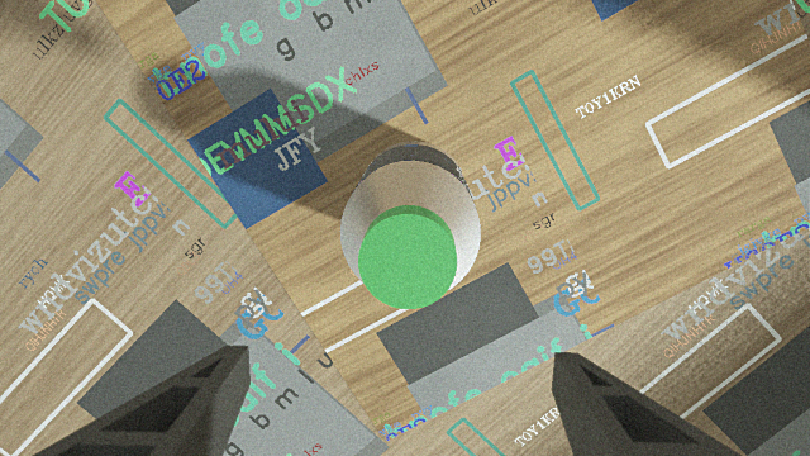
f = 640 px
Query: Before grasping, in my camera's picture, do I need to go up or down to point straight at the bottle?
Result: up
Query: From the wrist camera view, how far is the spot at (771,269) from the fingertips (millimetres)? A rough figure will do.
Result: around 241 millimeters
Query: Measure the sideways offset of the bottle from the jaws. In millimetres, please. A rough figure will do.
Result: 2 millimeters right
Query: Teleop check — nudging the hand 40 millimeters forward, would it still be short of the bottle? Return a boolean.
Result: true
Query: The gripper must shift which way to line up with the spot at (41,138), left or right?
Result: left
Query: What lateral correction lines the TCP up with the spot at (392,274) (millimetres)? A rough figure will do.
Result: 3 millimeters left
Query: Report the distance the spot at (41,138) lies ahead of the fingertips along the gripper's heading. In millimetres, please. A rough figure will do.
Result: around 174 millimeters
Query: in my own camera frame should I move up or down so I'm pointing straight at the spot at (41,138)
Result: up
